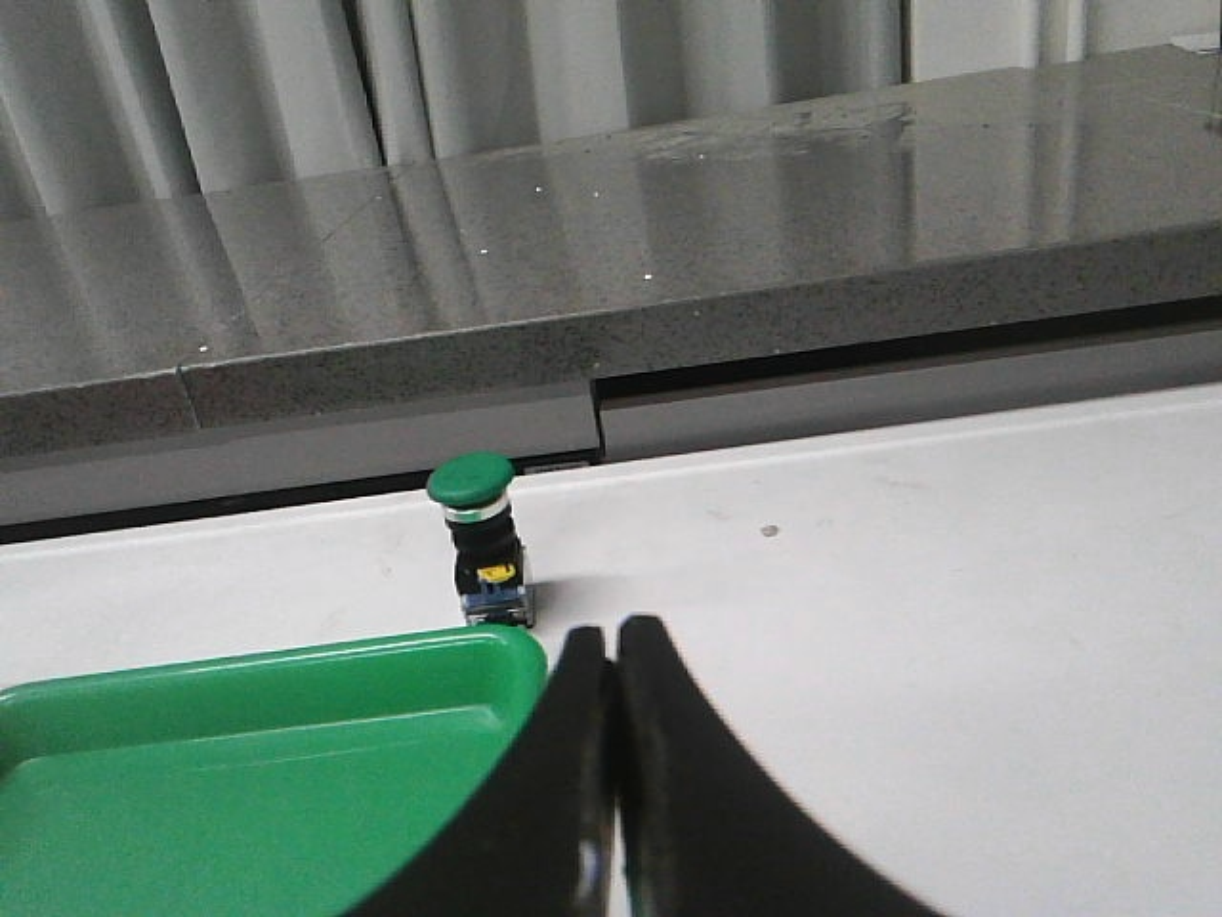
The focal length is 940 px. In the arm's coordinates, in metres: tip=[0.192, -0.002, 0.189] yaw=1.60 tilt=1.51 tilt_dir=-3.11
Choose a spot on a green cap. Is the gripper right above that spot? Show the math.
Green cap: pixel (472, 478)
Spot straight below the gripper: below the image
Offset right in the image ≈ -0.077 m
Offset up in the image ≈ 0.270 m
Image right, in the arm's axes = (cos(yaw), sin(yaw)) = (cos(1.60), sin(1.60)) = (-0.029, 1.000)
Image up, in the arm's axes = (-sin(yaw), cos(yaw)) = (-1.000, -0.029)
Move = offset right × image right + offset up × image up = -0.077 × (-0.029, 1.000) + 0.270 × (-1.000, -0.029) = (-0.268, -0.085) m
New position = tip + move = (0.192, -0.002) + (-0.268, -0.085) = (-0.076, -0.087) m
Length of the move = √((-0.268)² + (-0.085)²) = 0.281 m
Lined up (within 0.02 m)? 0.281 ≥ 0.02, so no
